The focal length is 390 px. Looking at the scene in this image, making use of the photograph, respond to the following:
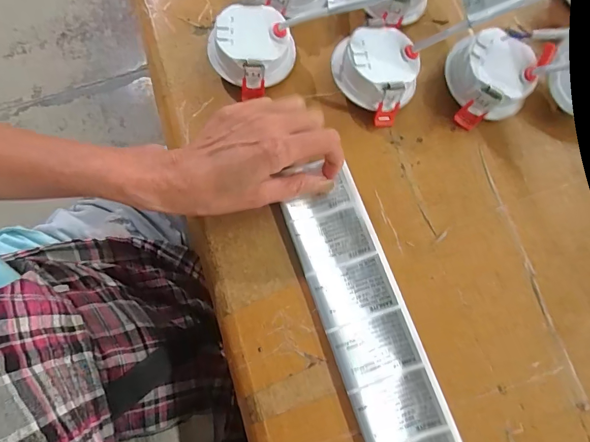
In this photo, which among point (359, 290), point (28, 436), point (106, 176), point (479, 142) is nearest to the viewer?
point (28, 436)

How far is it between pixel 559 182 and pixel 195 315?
14.02 inches

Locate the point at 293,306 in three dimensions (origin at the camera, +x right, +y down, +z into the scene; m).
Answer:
(-0.001, 0.062, 0.284)

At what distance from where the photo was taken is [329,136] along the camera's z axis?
0.904ft

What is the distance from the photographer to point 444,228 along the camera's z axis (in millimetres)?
304

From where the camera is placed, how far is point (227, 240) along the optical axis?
0.982 feet

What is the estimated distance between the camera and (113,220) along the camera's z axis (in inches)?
16.20

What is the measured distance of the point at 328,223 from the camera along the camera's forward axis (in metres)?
0.30

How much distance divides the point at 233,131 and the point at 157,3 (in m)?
0.18

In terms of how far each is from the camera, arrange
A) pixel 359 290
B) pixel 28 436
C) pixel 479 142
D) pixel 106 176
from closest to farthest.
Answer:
pixel 28 436 < pixel 106 176 < pixel 359 290 < pixel 479 142

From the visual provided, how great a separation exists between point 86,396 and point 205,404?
0.13 m

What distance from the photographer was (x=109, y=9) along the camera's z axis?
1.39 m

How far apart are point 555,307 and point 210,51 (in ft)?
1.10

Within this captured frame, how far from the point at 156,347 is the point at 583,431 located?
0.32 meters

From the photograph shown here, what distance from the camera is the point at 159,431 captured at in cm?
30.0

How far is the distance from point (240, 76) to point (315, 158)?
0.299ft

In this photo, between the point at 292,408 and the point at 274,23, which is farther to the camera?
the point at 274,23

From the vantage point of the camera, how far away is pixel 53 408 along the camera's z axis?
197 mm

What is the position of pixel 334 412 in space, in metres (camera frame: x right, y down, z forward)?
(0.027, 0.132, 0.268)

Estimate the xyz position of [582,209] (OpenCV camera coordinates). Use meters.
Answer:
(0.223, -0.009, 0.309)

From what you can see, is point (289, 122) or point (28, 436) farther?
point (289, 122)

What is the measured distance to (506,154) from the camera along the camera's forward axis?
320 mm
